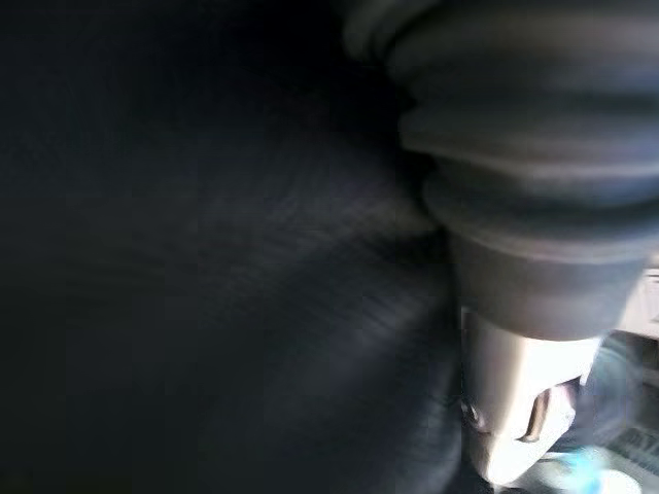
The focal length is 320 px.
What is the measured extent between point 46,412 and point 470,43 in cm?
9.8

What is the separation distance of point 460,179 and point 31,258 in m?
0.085

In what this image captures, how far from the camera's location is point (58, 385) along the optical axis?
61 mm

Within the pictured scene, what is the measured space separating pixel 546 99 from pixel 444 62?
17 mm

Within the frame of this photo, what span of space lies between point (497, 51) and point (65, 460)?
10.4 centimetres

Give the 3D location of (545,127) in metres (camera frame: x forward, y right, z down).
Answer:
(0.050, 0.033, -0.022)

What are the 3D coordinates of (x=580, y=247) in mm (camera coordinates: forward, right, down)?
(51, 39, -3)

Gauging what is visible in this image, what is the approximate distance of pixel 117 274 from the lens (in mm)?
65

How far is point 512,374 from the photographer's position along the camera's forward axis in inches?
2.70

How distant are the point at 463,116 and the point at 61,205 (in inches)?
3.17

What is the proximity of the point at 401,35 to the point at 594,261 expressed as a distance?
5.0 centimetres

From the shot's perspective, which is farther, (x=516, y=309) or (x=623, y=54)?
(x=516, y=309)

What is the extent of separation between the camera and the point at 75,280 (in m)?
0.063

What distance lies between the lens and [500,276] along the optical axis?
0.062 meters

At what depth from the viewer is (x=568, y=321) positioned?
0.202ft

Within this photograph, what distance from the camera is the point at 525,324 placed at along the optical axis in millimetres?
65

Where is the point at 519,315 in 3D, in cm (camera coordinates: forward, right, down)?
(6.5, 3.7, 1.0)

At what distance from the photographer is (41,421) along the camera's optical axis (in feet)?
0.198

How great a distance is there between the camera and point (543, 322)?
63mm
